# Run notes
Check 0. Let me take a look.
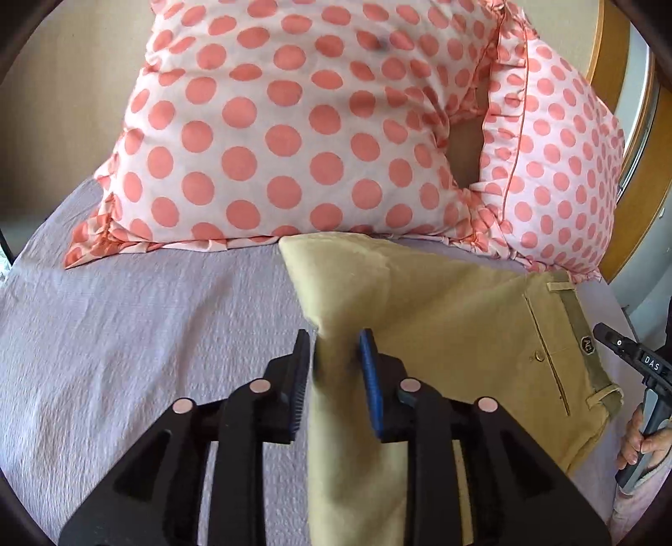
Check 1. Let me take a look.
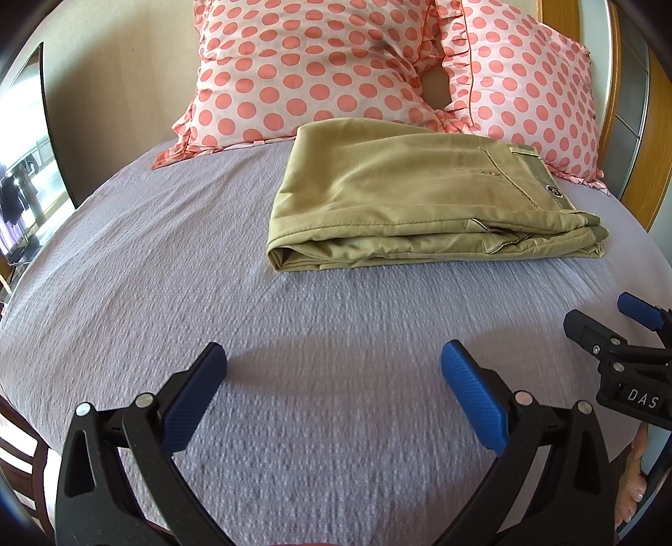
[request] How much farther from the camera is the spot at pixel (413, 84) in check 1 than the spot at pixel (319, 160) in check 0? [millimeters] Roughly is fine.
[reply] 179
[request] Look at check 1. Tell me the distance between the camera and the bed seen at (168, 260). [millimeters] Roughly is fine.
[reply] 157
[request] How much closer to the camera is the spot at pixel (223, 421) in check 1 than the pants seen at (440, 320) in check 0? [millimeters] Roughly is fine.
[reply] 71
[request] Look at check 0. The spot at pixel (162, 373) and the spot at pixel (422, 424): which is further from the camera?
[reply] spot at pixel (162, 373)
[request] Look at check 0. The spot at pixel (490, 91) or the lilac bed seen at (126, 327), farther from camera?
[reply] spot at pixel (490, 91)
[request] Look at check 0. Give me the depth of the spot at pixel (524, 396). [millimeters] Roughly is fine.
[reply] 143
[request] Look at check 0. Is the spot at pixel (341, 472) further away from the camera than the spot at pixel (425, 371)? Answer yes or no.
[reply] No
